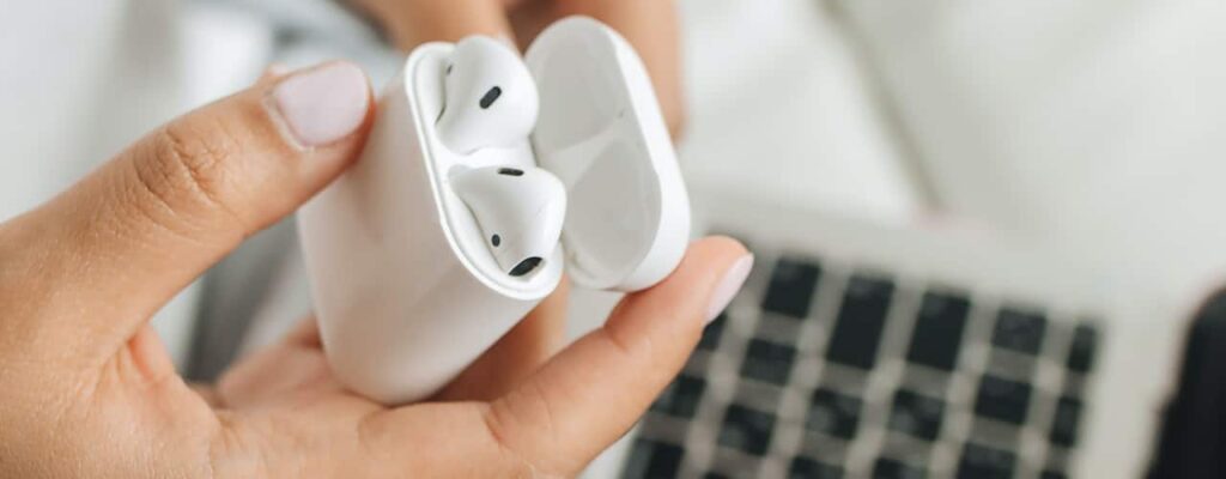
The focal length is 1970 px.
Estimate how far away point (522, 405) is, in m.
0.30
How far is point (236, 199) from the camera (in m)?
0.28
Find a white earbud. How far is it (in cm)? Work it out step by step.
Position in the image: (487, 97)
Edge pixels: (479, 149), (493, 40)
Size in pixels = √((493 − 479)² + (149 − 40)²) = 110 px
Real size ≈ 1.6 cm
Distance from the camera = focal length × real size / size in pixels = 1970 × 1.6 / 110 = 28.7 cm
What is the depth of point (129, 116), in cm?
39.2
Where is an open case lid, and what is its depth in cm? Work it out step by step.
Position in the image: (607, 157)
Edge pixels: (572, 17), (642, 286)
Size in pixels = √((642 − 572)² + (286 − 17)²) = 278 px
Real size ≈ 4.1 cm
Distance from the camera = focal length × real size / size in pixels = 1970 × 4.1 / 278 = 29.1 cm
